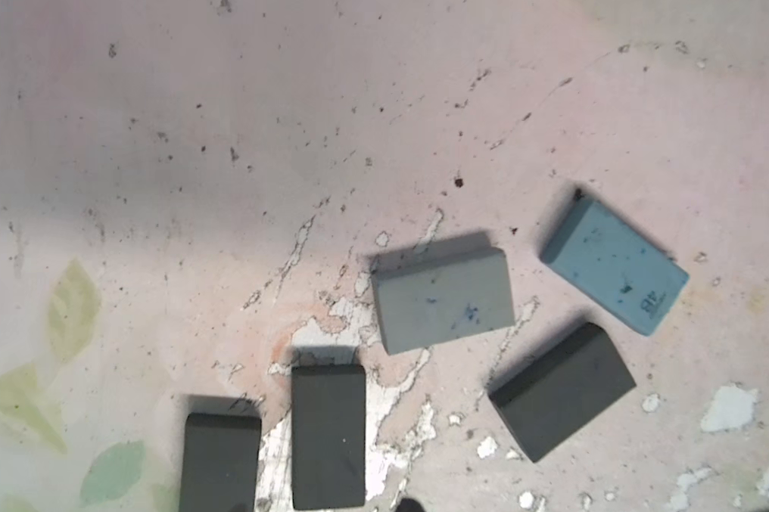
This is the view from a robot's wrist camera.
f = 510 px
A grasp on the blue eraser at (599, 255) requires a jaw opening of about 2.5 cm.
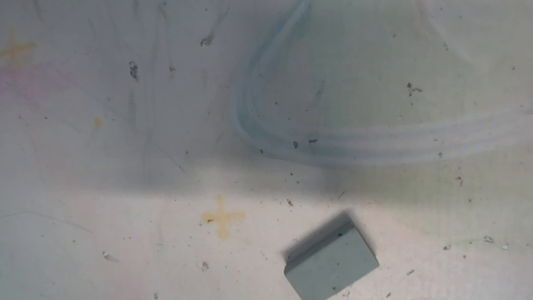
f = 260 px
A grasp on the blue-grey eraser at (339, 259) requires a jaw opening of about 2.6 cm.
